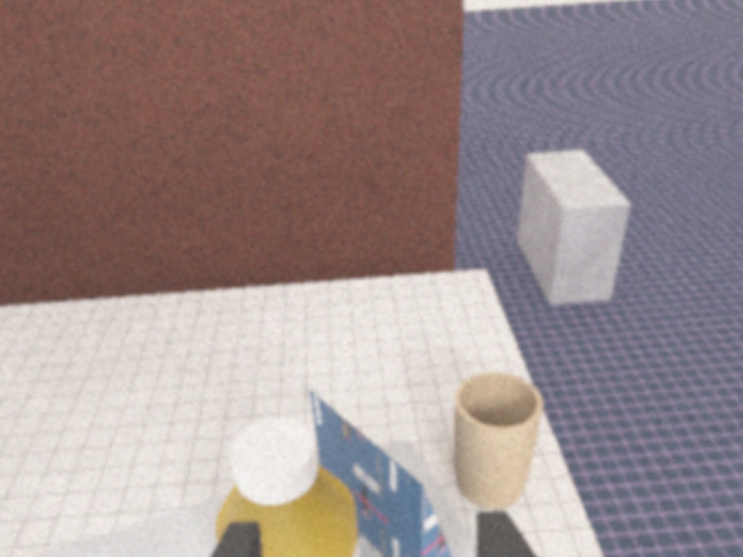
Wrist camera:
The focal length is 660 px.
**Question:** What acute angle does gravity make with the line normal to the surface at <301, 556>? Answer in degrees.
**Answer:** 60

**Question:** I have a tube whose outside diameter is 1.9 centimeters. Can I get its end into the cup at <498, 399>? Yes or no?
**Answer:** yes

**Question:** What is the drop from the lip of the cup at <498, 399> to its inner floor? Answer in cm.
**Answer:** 6.1

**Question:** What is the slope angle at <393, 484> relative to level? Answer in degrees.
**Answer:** 90

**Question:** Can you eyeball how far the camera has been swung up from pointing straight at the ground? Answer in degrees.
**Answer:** 58

